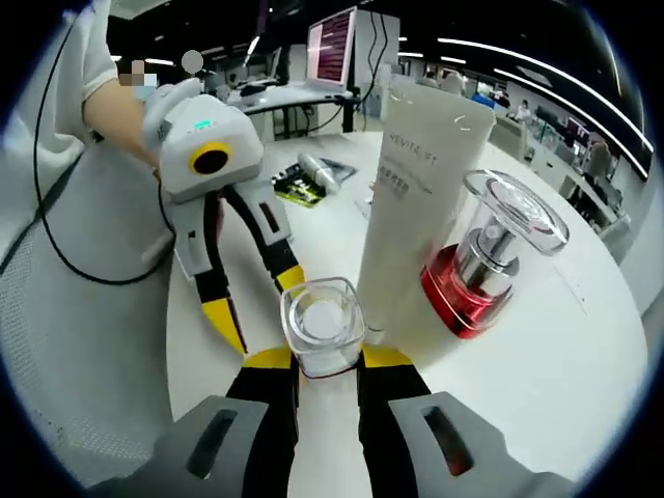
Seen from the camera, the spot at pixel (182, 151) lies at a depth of 96 mm.
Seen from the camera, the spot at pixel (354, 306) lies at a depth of 79 mm.
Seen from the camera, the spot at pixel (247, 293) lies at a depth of 219 mm.
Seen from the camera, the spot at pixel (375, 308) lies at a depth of 139 mm.
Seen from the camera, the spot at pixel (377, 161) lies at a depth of 448 mm.
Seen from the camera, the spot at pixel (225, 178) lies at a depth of 142 mm.
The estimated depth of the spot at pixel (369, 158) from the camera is 460 mm.
